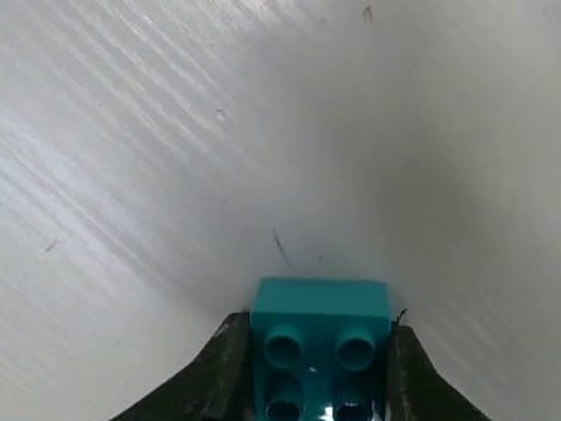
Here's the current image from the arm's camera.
> Work out how far pixel (400, 406) is from the camera's viewpoint. Use inches.
3.7
> Work out how far pixel (357, 292) is from the camera's viewpoint. Use inches.
5.5
> Work out how far pixel (23, 57) is from the camera's viewpoint. Use inches.
5.5
> Work out how far pixel (137, 304) is from the camera's viewpoint. Use inches.
6.0
> Work out how far pixel (224, 349) is from the camera's viewpoint. Use inches.
4.7
> Work out how far pixel (327, 307) is from the camera's viewpoint. Use inches.
5.3
> So how far is pixel (327, 307) from pixel (400, 406)? Use inches.
1.7
